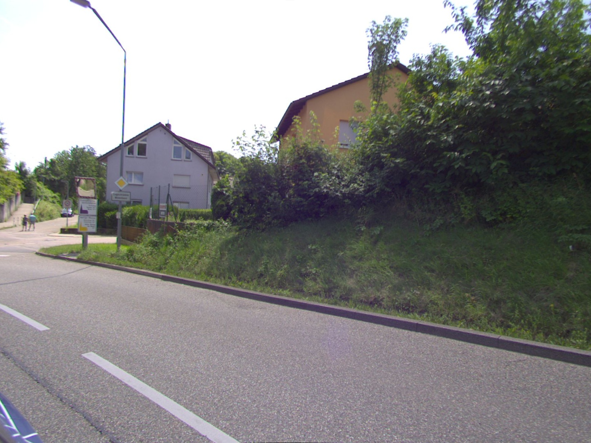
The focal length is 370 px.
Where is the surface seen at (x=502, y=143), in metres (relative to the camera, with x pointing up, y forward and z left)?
(1.50, 7.33, -4.11)

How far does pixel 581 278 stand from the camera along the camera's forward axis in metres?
5.25

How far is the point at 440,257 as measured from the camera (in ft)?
22.3

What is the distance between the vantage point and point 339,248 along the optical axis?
8.29 metres

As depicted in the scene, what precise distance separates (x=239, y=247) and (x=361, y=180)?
3.84 m

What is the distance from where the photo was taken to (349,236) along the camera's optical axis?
8487 millimetres

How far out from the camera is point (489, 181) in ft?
25.0

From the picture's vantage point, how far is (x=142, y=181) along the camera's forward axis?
38277 millimetres

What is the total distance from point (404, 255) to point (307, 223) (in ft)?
10.4

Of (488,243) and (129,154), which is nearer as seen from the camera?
(488,243)

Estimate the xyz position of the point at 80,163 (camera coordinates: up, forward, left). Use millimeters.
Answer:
(12160, 78994, 46420)

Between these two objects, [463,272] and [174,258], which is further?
[174,258]

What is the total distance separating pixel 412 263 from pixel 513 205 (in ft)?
6.98

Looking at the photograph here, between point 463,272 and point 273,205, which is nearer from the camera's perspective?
point 463,272

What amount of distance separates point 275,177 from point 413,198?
4.01 m

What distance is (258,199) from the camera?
437 inches

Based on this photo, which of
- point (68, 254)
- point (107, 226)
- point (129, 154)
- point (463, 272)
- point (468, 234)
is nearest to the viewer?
point (463, 272)

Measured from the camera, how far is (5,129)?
39501 millimetres

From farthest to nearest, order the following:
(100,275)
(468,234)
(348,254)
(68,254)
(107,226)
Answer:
(107,226), (68,254), (100,275), (348,254), (468,234)

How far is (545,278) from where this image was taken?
5562 mm

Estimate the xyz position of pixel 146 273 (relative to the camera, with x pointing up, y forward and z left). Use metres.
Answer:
(-1.39, 10.09, 4.09)

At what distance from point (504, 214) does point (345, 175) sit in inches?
169

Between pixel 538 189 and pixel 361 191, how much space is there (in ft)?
12.4
